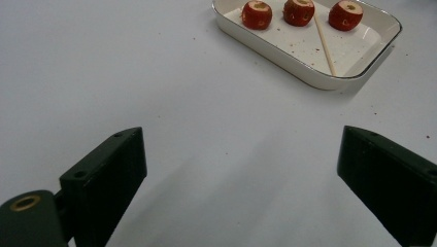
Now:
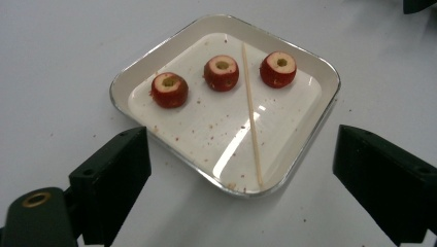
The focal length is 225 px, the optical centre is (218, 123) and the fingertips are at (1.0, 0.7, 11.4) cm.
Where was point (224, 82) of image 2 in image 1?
[302, 15]
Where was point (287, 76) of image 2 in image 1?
[355, 17]
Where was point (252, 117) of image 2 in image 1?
[324, 44]
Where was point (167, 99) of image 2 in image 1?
[257, 18]
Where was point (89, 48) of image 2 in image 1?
out of view
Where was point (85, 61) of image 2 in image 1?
out of view
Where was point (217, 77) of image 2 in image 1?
[299, 9]
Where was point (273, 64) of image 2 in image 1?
[344, 6]
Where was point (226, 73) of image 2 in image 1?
[306, 6]
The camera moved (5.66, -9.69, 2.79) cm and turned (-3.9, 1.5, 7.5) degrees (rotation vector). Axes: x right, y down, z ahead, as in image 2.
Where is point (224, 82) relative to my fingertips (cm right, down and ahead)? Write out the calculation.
Match in image 1: (302, 15)
Lens distortion: small
With the camera's turn undone = (302, 15) rotated by (3.9, -1.5, -7.5) degrees = (282, -14)
Parallax in y = -14 - 82 = -96 px
Pixels from centre = -14 - 123 = -137 px
Depth = (focal length * move down - pixels from centre * move ahead) / parallax = (225 * (-9.69) - (-137) * 2.79) / (-96) = (-2180.25 - (-382.23)) / (-96) = -1798.02 / (-96) = 18.7 cm
Right of the camera = (x - centre x) * depth / focal length = (224 - 218) * 18.7 / 225 = 0.5 cm
Down from the camera = (y - centre y) * depth / focal length = (82 - 123) * 18.7 / 225 = -3.4 cm
From the fingertips = (right, down, depth) - fingertips = (0.5, -3.4, 18.7) - (1.0, 0.7, 11.4) = (-0.5, -4.1, 7.3) cm
Between the fingers? no
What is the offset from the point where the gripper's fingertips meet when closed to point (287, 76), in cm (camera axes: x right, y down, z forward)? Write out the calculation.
Match in image 1: (355, 17)
Lens distortion: small
With the camera's turn undone = (355, 17) rotated by (3.9, -1.5, -7.5) degrees = (336, -18)
Parallax in y = -18 - 76 = -94 px
Pixels from centre = -18 - 123 = -141 px
Depth = (focal length * move down - pixels from centre * move ahead) / parallax = (225 * (-9.69) - (-141) * 2.79) / (-94) = (-2180.25 - (-393.39)) / (-94) = -1786.86 / (-94) = 19.0 cm
Right of the camera = (x - centre x) * depth / focal length = (287 - 218) * 19.0 / 225 = 5.8 cm
Down from the camera = (y - centre y) * depth / focal length = (76 - 123) * 19.0 / 225 = -4.0 cm
From the fingertips = (right, down, depth) - fingertips = (5.8, -4.0, 19.0) - (1.0, 0.7, 11.4) = (4.8, -4.7, 7.6) cm
Between the fingers? no
